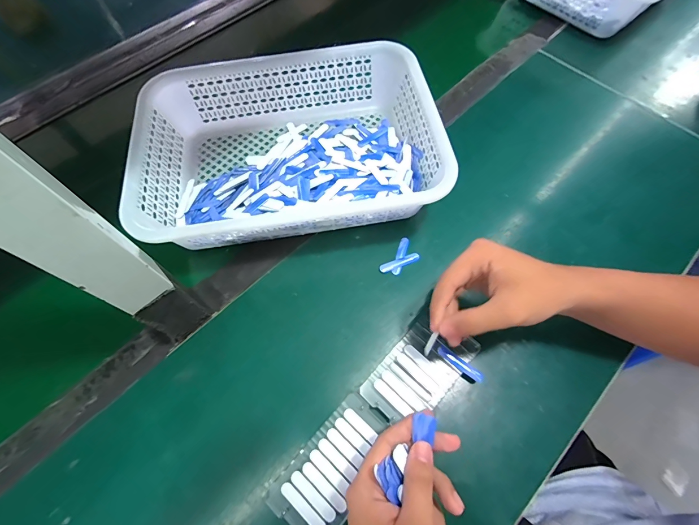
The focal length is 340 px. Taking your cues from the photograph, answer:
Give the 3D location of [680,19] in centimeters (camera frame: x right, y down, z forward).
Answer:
(59.3, -43.6, 61.6)

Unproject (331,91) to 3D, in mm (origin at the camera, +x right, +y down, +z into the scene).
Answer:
(-26, -250, 502)

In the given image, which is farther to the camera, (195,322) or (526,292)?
(195,322)

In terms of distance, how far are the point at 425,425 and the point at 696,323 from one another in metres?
0.251

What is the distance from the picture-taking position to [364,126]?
513mm

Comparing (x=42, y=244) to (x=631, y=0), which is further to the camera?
(x=631, y=0)

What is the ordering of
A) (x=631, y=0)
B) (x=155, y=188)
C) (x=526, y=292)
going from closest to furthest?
(x=526, y=292) < (x=155, y=188) < (x=631, y=0)

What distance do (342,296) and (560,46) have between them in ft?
1.905

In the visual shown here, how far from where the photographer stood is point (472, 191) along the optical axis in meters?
0.463

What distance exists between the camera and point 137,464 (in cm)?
32.7

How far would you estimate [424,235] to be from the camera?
0.429 meters

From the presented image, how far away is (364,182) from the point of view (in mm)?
442

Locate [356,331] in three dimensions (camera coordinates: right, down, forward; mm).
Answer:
(8, 77, 385)

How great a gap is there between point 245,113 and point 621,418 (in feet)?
4.389

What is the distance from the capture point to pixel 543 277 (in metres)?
0.288

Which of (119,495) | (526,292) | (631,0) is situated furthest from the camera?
(631,0)

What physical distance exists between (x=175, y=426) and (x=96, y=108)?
114.6cm

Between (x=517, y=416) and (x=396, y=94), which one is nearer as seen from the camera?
(x=517, y=416)

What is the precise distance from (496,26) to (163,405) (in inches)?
33.55

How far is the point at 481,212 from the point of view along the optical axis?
0.450 metres

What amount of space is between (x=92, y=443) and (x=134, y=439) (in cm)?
4.1

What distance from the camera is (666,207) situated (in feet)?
1.538

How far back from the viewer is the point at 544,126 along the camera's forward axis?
51.4 cm
